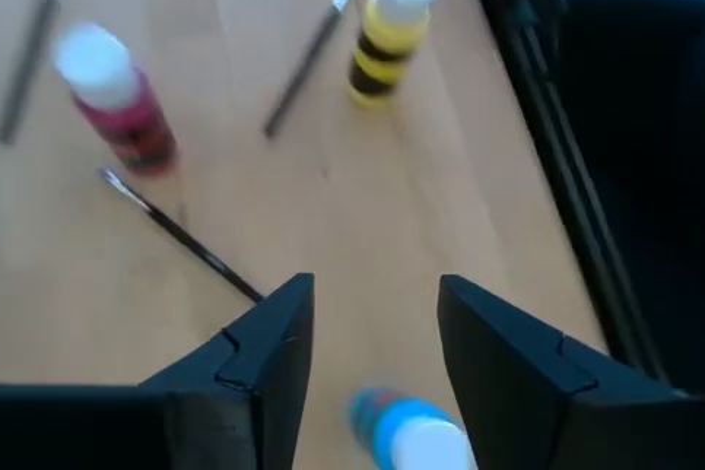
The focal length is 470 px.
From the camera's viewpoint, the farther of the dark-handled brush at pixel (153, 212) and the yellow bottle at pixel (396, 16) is the dark-handled brush.
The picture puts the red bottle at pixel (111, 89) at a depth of 19.3 cm.
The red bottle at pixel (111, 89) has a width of 3.1 cm.
